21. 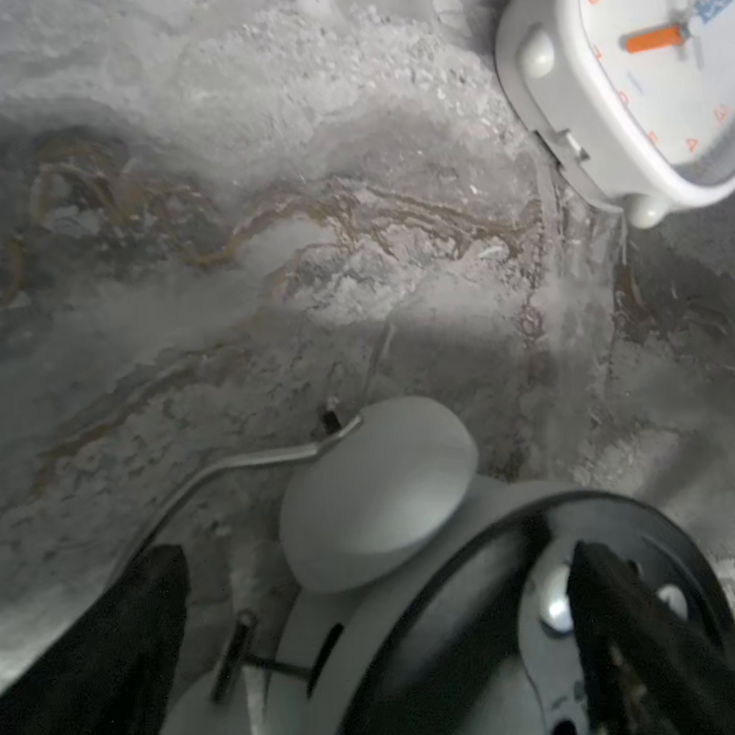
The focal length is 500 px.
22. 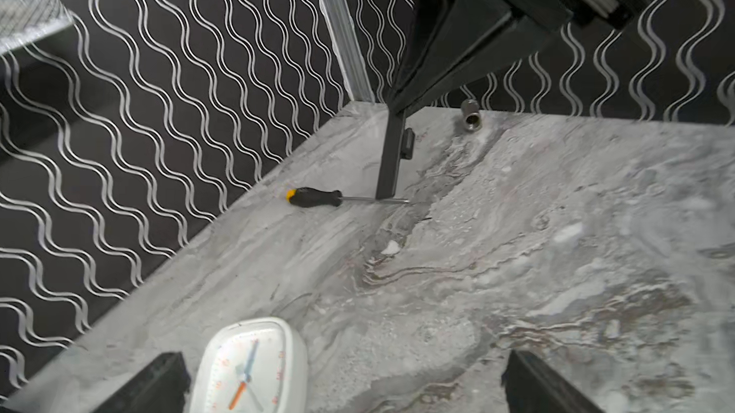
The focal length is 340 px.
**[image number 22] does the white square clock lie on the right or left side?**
left

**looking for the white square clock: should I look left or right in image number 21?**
right

